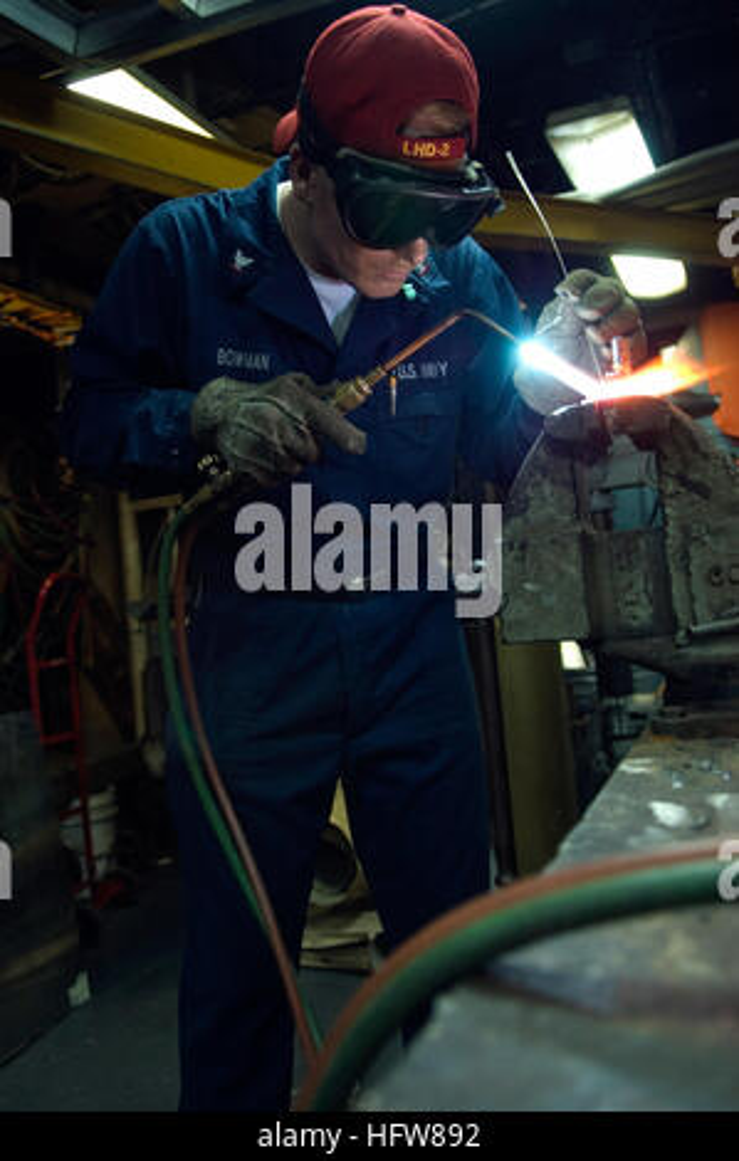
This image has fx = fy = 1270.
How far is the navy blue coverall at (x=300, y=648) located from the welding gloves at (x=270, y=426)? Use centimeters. 28.1 cm
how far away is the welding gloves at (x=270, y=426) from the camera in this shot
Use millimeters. 1407 mm
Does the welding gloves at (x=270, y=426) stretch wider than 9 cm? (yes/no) yes
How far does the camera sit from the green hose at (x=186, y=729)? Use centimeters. 145.9 cm
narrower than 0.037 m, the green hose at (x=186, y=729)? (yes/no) yes
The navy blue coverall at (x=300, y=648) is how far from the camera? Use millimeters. 1528 mm
